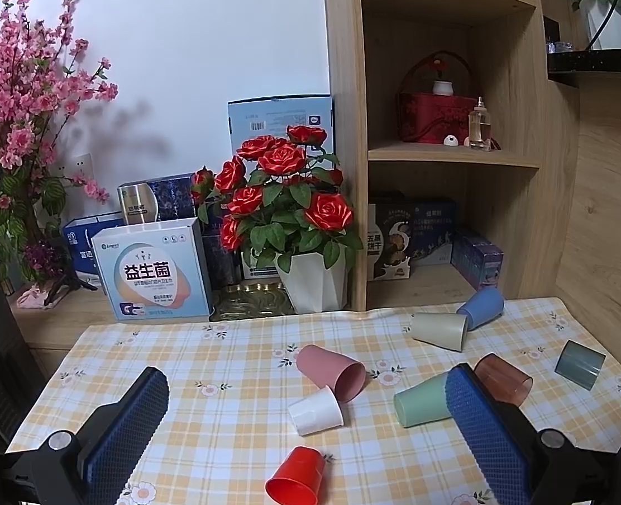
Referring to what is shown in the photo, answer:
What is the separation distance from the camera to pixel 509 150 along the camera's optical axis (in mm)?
737

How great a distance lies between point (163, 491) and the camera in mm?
350

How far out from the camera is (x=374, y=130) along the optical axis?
36.34 inches

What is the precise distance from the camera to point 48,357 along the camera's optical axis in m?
0.712

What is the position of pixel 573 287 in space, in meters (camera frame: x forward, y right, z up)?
(0.675, 0.660, -0.078)

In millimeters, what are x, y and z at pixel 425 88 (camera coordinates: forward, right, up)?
(846, 321, 459)

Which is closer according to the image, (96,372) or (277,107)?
(96,372)

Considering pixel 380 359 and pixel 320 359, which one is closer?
pixel 320 359

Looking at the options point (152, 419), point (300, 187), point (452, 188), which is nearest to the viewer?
point (152, 419)

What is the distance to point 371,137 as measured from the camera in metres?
0.929

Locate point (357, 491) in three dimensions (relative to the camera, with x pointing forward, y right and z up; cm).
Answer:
(36.0, 6.2, -30.4)

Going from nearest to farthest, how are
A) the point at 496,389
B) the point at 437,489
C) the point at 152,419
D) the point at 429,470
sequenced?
the point at 152,419 → the point at 437,489 → the point at 429,470 → the point at 496,389

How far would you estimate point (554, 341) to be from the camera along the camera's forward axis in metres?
0.594

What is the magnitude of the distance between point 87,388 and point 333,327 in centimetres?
52.3

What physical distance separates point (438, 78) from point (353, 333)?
721 mm

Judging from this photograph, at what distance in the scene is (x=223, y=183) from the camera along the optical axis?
61.6 cm

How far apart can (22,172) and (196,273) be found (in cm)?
67.1

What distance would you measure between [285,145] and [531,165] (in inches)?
21.12

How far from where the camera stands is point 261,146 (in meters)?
0.610

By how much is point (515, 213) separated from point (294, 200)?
1.848ft

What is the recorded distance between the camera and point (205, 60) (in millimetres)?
844

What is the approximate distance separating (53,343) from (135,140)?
638 millimetres

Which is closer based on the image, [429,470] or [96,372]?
[429,470]
